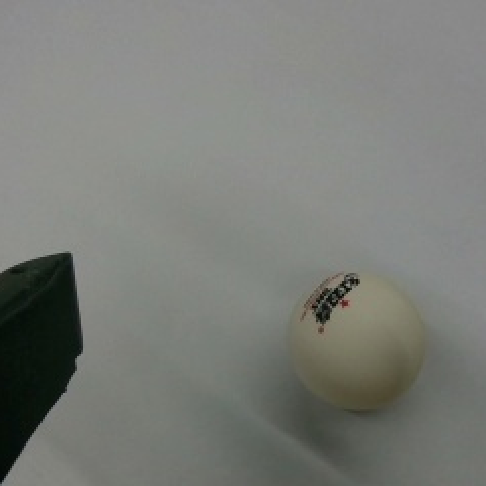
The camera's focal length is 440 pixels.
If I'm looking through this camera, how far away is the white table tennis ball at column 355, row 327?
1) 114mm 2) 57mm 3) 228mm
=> 1
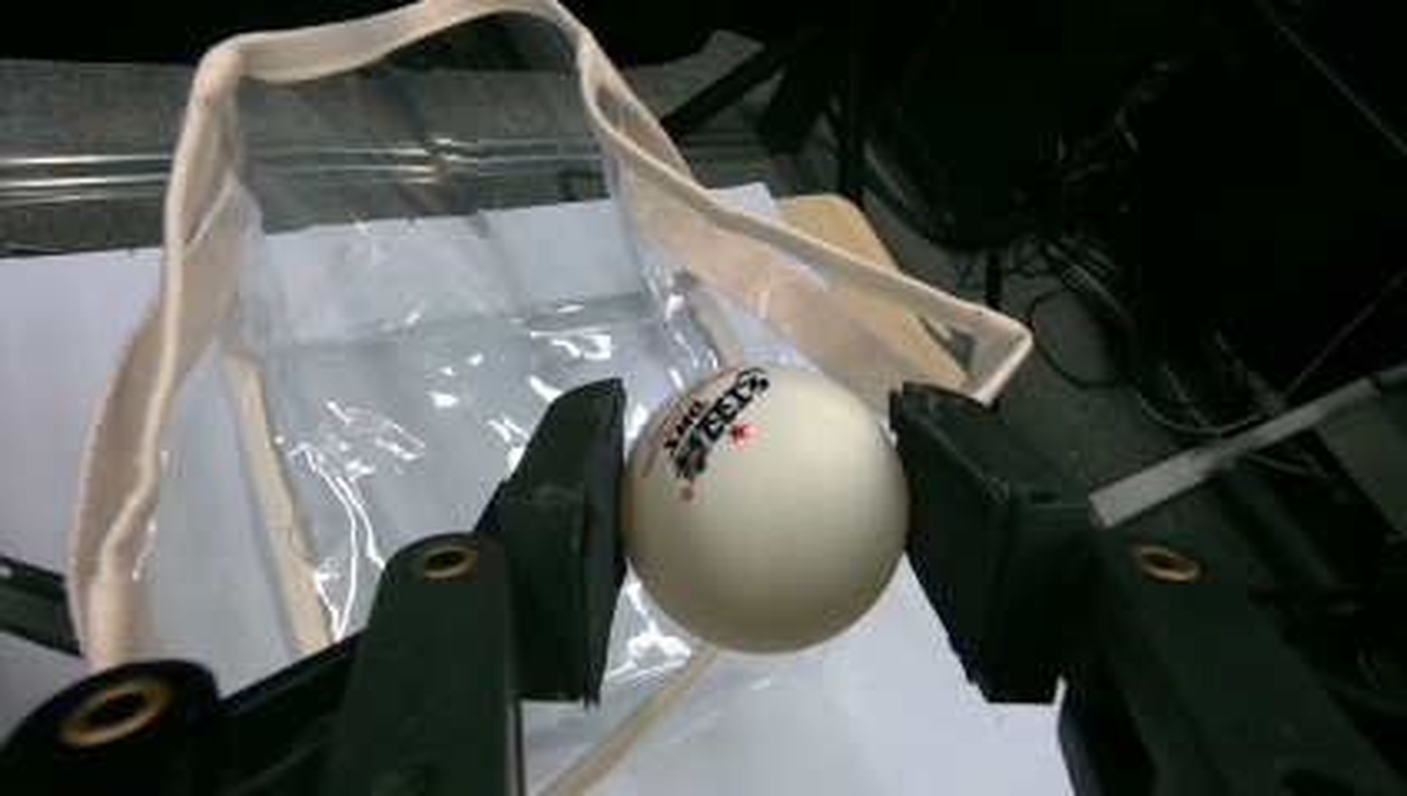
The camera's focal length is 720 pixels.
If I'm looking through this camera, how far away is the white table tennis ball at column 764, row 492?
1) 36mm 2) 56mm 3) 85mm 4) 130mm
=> 3
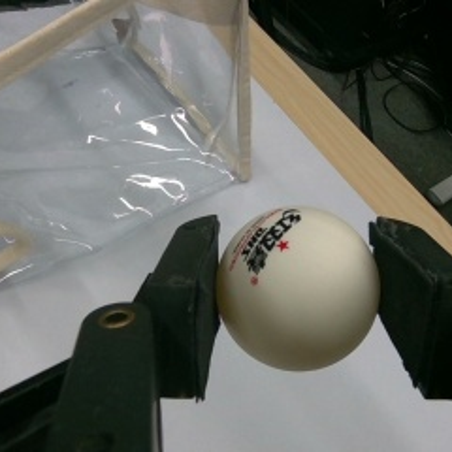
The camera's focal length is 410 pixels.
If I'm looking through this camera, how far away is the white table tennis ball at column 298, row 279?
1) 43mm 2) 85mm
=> 2
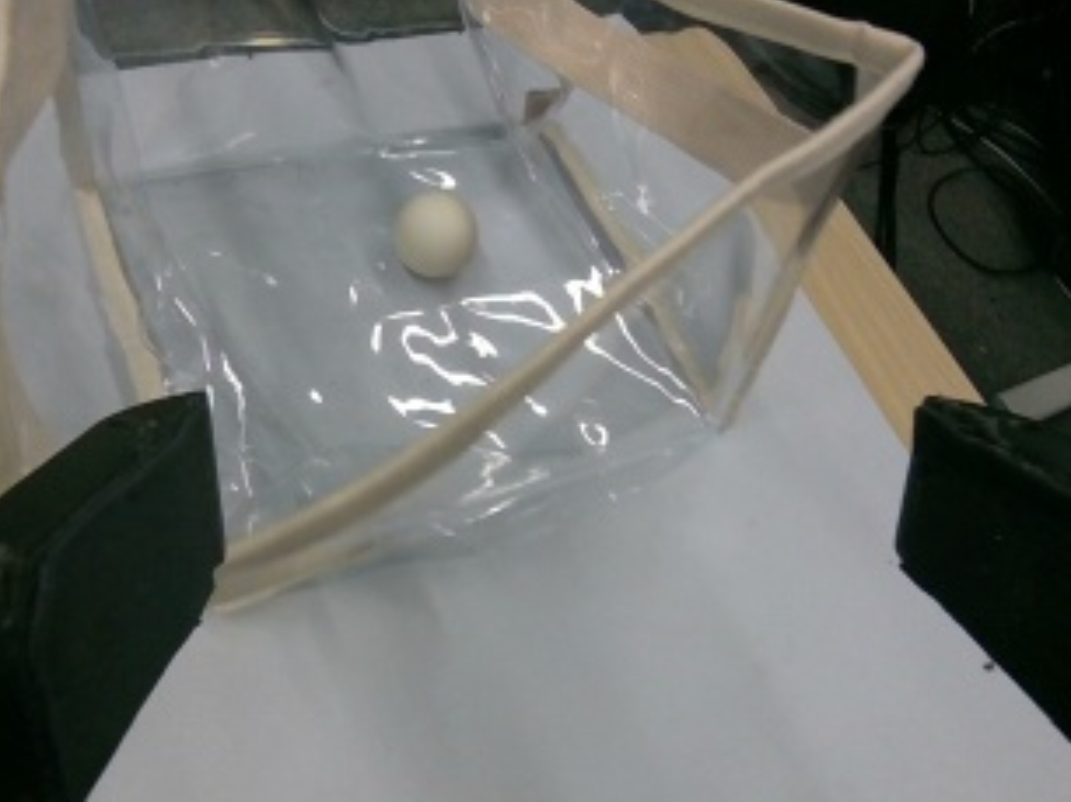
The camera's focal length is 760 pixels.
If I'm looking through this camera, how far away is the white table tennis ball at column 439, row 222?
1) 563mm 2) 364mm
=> 2
